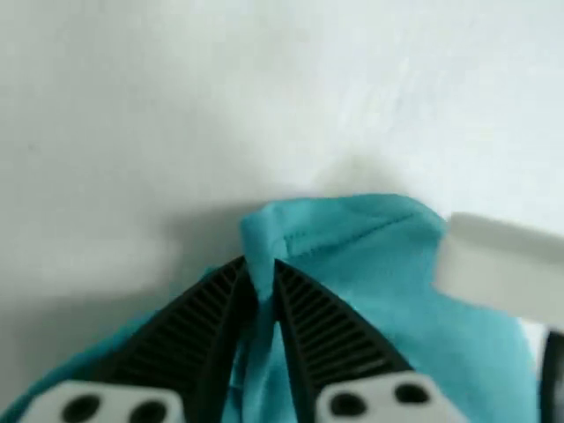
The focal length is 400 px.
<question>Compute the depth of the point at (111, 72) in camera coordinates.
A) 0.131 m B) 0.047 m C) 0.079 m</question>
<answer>A</answer>
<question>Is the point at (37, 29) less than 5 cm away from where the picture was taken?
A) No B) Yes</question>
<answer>A</answer>
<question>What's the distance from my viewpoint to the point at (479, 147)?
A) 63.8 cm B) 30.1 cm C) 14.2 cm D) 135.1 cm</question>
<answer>C</answer>
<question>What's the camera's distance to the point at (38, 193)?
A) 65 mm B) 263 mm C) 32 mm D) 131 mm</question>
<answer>D</answer>
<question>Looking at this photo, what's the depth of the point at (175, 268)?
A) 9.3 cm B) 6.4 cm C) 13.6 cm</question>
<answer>C</answer>
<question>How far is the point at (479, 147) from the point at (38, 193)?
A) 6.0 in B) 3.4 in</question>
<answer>A</answer>
